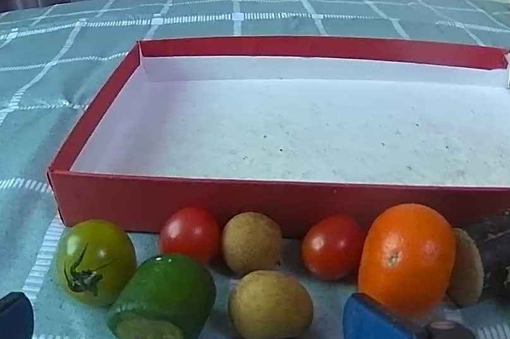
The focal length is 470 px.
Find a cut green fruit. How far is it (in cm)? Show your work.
Position in the image: (161, 311)
Edges: (127, 284), (204, 323)
Size in pixels = sqrt((204 - 127)^2 + (323 - 284)^2) = 86 px
Actual size: about 3.0 cm
Distance = focal length * actual size / size in pixels = 470 * 3.0 / 86 = 16.4 cm
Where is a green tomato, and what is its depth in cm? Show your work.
Position in the image: (94, 262)
Edges: (69, 295), (117, 227)
Size in pixels = sqrt((117 - 69)^2 + (295 - 227)^2) = 83 px
Actual size: about 3.3 cm
Distance = focal length * actual size / size in pixels = 470 * 3.3 / 83 = 18.7 cm
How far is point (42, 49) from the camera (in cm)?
47.2
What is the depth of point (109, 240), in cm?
18.1
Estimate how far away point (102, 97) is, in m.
0.288
